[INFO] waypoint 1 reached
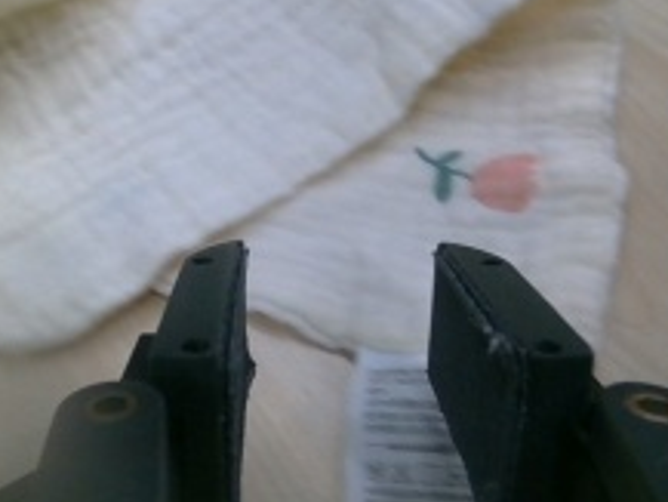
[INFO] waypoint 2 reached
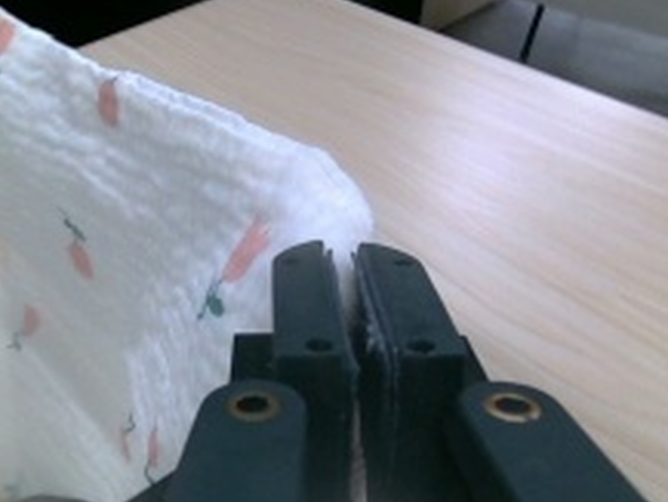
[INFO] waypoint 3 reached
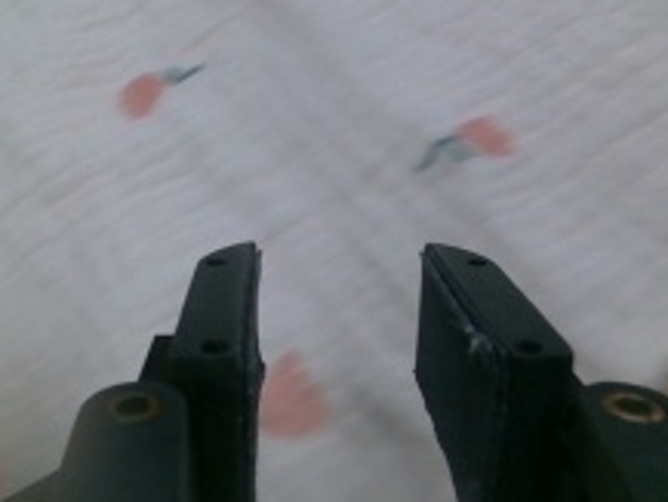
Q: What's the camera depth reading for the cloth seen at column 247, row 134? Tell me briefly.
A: Maybe 7.8 in.
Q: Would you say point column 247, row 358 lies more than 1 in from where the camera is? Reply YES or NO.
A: YES
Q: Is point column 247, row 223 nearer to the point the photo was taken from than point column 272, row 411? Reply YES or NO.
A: NO
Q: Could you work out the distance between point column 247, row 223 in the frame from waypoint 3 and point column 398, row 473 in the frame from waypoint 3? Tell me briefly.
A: The distance is about 3.0 in.
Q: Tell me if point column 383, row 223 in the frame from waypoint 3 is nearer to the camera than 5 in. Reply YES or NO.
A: NO
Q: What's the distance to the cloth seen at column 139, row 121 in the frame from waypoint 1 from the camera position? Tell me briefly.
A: About 6.9 in.
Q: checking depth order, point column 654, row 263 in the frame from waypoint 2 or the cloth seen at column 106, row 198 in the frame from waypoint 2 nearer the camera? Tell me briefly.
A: The cloth seen at column 106, row 198 in the frame from waypoint 2 is closer.
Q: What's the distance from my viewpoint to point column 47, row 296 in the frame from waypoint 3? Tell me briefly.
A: About 6.9 in.
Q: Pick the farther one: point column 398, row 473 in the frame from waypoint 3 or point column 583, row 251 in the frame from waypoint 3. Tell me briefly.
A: It's point column 583, row 251 in the frame from waypoint 3.
